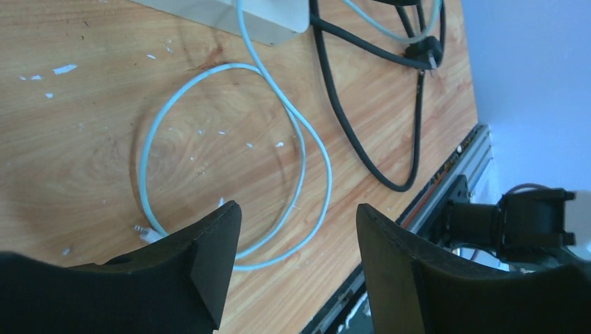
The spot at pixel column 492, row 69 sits 0.584m from the camera.
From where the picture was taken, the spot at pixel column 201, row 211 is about 0.172m away.
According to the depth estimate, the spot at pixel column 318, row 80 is 0.245m from the camera.
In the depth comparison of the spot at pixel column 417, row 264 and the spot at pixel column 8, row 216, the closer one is the spot at pixel column 417, row 264.
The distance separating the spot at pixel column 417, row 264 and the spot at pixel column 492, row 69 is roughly 0.656m.
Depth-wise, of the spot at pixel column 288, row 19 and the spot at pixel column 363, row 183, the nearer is the spot at pixel column 288, row 19.
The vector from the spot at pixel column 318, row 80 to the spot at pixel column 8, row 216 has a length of 0.203m.
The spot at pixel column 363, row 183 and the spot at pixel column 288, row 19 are 0.164m apart.
